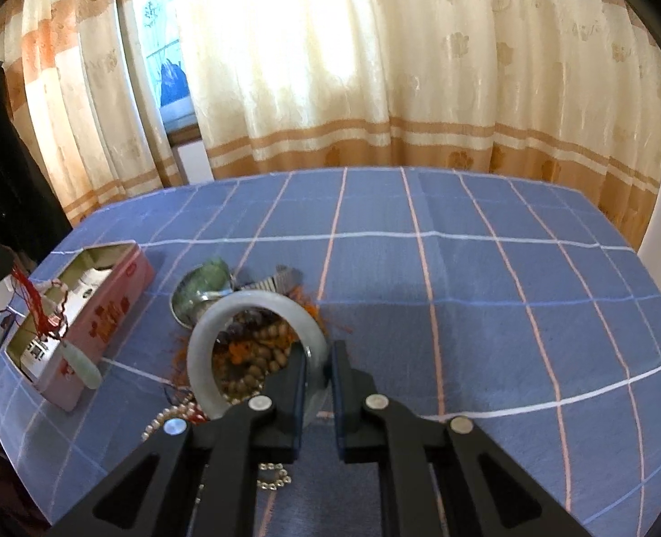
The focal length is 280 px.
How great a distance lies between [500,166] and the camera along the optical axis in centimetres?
69.5

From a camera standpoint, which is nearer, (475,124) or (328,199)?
(328,199)

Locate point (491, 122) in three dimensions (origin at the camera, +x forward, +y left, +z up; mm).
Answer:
(578, -439, 396)

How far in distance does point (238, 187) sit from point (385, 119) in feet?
1.471

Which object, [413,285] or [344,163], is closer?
[413,285]

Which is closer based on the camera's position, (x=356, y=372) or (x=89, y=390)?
(x=356, y=372)

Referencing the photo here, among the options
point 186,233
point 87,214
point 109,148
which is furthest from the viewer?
point 87,214

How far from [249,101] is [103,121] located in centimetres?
53.8

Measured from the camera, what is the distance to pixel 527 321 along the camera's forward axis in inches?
6.98

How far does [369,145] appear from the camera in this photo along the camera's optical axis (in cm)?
72.5

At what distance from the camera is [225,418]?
6.7 cm

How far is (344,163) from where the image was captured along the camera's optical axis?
0.789 metres

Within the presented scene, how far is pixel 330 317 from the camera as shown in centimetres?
20.7

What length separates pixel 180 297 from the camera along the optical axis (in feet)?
0.693

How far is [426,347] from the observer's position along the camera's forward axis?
0.579ft

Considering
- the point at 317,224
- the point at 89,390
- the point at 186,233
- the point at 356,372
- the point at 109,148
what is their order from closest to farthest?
the point at 356,372
the point at 89,390
the point at 317,224
the point at 186,233
the point at 109,148

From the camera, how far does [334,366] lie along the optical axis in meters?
0.101

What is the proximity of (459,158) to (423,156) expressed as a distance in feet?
0.337

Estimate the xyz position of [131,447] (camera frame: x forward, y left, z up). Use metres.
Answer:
(0.125, 0.138, -0.125)

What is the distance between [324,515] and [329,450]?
0.040 metres

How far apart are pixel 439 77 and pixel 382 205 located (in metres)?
0.522

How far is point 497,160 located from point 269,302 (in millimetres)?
850

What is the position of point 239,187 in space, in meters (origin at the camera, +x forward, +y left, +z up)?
(0.425, 0.148, 0.134)
